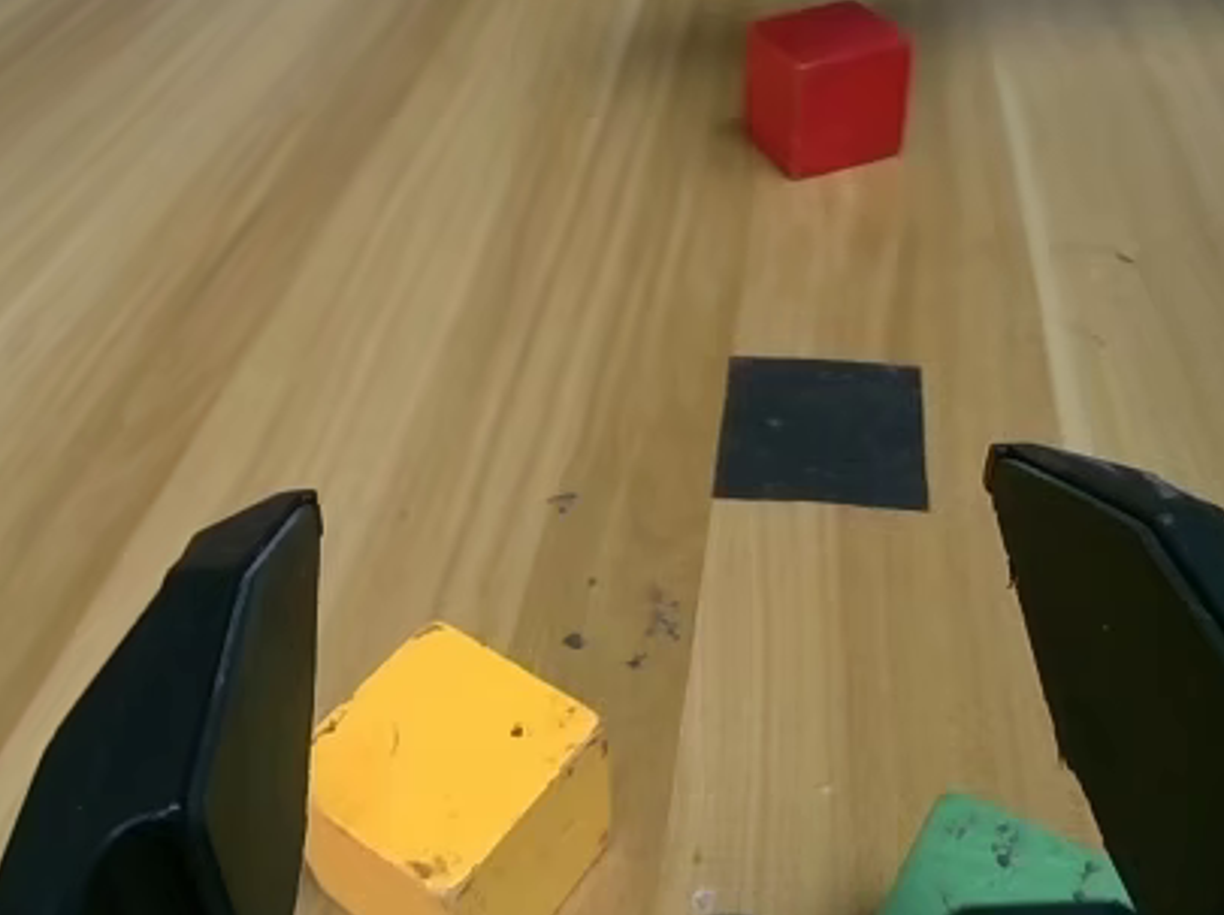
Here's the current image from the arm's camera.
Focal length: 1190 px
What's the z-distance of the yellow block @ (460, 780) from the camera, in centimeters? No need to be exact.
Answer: 18 centimeters
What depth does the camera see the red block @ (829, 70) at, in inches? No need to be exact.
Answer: 14 inches
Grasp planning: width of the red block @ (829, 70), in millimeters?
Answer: 52 millimeters
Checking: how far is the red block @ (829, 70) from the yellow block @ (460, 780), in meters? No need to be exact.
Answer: 0.27 meters
